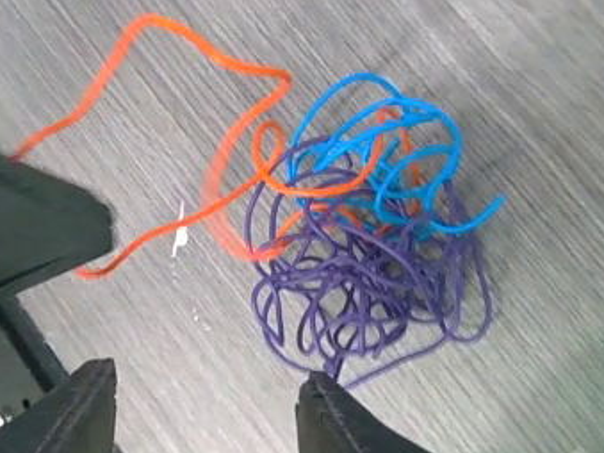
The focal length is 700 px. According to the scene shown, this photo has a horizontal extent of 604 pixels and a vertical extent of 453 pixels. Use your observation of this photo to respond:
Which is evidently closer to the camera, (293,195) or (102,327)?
(293,195)

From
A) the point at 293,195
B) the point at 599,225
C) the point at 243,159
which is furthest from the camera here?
the point at 243,159

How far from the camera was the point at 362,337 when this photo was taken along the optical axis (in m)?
0.256

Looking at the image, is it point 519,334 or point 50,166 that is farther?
point 50,166

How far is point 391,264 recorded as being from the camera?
248mm

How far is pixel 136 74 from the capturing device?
0.287 metres

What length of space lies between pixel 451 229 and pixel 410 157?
0.028 meters

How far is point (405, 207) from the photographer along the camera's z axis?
24.3 centimetres

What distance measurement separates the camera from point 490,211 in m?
0.234

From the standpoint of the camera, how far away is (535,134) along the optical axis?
9.03 inches

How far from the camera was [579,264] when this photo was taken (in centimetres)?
22.9

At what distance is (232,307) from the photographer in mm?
283

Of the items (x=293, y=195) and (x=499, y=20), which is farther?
(x=293, y=195)

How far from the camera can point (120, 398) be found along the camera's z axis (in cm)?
31.5

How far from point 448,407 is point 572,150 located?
0.095 metres

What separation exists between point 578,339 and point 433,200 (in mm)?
64

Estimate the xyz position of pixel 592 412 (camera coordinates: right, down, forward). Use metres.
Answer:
(0.093, 0.060, 0.232)

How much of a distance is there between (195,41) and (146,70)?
0.025 m

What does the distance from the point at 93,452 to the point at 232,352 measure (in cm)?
16.9

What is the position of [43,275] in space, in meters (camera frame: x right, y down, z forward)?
(-0.064, 0.012, 0.167)

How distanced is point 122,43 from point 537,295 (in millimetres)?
187

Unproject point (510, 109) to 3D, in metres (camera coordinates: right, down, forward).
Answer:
(0.064, -0.036, 0.231)

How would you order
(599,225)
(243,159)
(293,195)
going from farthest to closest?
(243,159) > (293,195) > (599,225)
